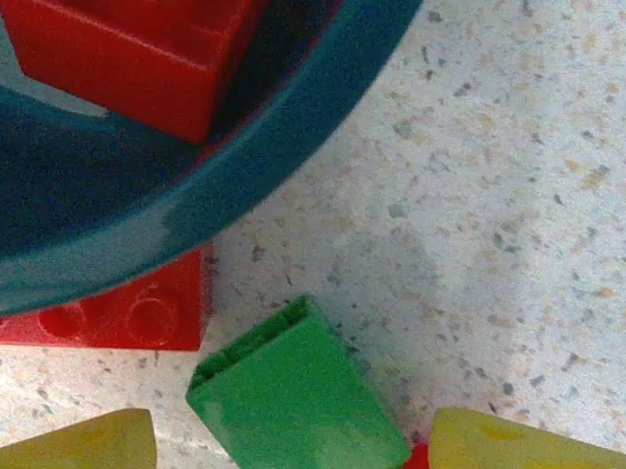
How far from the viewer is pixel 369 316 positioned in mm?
116

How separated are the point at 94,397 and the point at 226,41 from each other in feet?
0.289

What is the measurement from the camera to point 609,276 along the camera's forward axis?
119 mm

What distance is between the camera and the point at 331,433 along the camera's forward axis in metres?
0.104

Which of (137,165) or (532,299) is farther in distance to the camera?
(532,299)

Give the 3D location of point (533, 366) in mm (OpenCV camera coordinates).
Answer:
(52, 31, 122)

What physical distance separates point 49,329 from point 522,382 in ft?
0.341

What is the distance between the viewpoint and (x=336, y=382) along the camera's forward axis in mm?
102

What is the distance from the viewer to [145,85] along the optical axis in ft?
0.243

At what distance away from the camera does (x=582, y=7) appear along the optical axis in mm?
107

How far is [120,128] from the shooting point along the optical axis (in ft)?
0.322

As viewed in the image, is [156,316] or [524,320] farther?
[524,320]

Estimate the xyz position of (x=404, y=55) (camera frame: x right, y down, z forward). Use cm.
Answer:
(1.9, -3.7, 10.6)

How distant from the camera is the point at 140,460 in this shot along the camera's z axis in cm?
8.2

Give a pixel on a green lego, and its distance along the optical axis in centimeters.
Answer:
[298, 410], 10.3 centimeters

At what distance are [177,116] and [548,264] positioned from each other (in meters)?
0.087

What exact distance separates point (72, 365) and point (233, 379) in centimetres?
4.1
